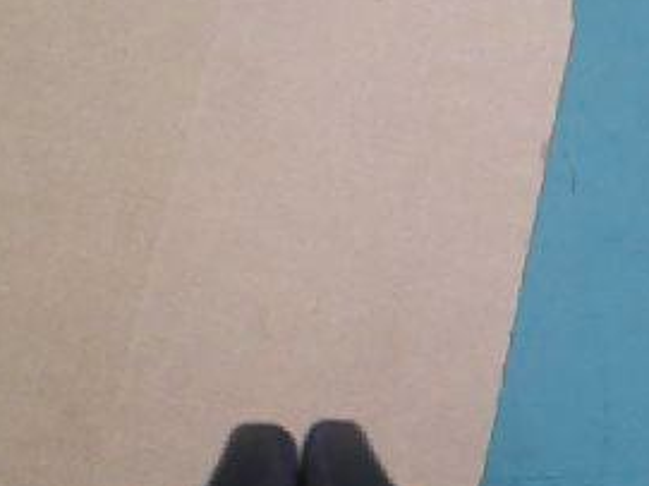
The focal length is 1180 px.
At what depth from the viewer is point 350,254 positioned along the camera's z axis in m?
0.330

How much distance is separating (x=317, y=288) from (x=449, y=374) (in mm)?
43

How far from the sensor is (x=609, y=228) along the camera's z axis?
32.9 centimetres

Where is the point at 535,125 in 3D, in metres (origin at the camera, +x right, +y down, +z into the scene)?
(0.059, -0.033, 0.336)

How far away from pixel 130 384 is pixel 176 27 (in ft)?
0.344

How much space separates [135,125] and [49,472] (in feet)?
0.328

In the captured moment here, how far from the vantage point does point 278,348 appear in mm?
325

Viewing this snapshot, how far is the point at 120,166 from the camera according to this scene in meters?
0.337

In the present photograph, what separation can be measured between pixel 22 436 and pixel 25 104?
0.096 meters

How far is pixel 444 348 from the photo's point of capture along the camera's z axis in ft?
1.063

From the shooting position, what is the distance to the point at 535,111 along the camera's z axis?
33.7 centimetres

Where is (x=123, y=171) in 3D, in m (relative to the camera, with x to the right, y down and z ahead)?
(-0.058, -0.021, 0.337)

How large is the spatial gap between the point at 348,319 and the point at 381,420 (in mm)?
28

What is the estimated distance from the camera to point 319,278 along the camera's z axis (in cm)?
32.9

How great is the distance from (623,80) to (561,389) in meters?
0.089

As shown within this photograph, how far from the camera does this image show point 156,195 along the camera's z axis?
33.5 cm

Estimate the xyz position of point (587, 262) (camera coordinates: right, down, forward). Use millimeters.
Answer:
(72, 5, 328)

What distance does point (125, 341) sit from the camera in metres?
0.327
